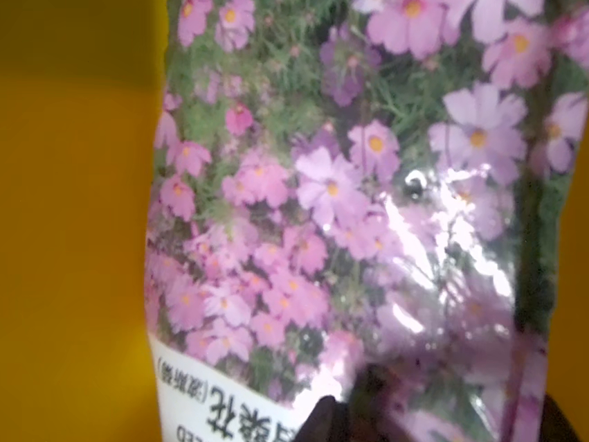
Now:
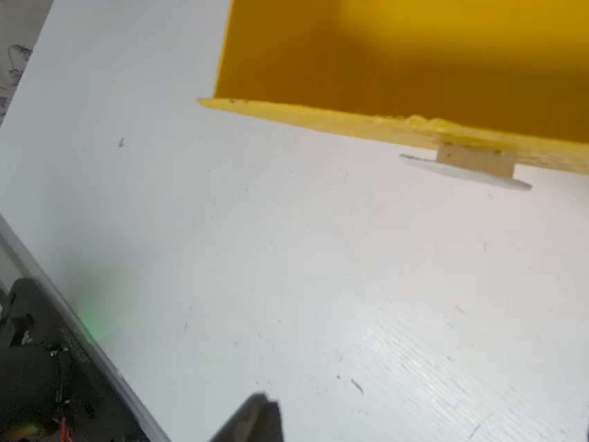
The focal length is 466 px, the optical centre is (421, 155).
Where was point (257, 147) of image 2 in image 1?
hidden
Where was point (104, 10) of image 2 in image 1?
out of view
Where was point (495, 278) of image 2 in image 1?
out of view
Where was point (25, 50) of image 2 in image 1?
out of view
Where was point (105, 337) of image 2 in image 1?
out of view
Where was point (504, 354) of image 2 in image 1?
out of view
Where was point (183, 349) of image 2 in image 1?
out of view
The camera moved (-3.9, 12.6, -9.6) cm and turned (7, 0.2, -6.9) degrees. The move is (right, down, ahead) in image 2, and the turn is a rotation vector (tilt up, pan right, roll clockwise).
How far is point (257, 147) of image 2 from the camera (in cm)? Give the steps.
Match in image 1: hidden, so can't triangulate
Depth ≈ 32.7 cm
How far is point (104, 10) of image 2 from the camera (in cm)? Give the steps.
Match in image 1: out of view, so can't triangulate
Depth ≈ 43.7 cm
